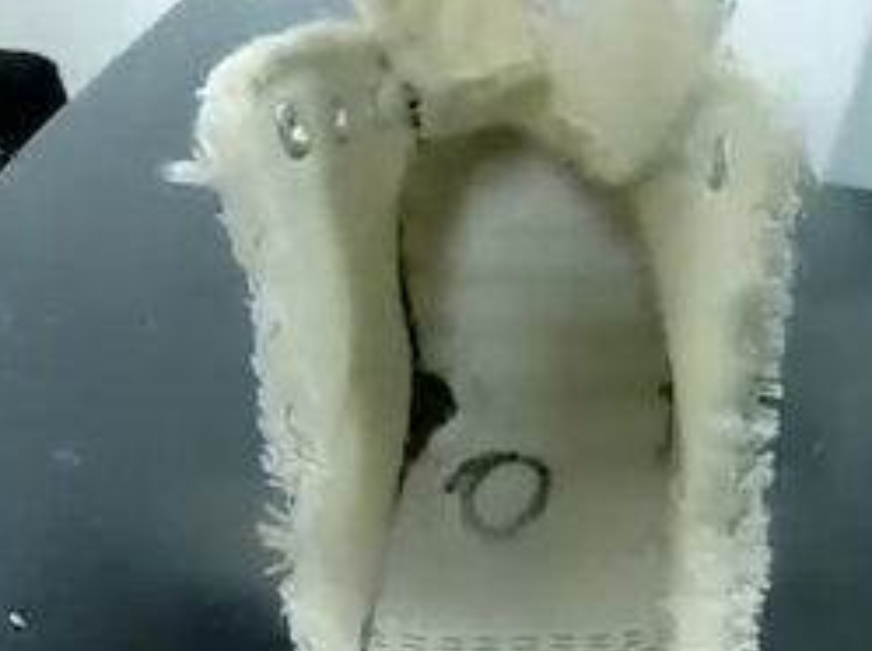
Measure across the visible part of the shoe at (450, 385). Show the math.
Real span ≈ 8.0 cm
Endpoints: (261, 425), (786, 316)
Span in the image = √((786 - 261)² + (425 - 316)²) = 536 px
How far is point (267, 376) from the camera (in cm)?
10.9
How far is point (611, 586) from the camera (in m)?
0.15
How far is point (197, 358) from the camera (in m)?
0.20
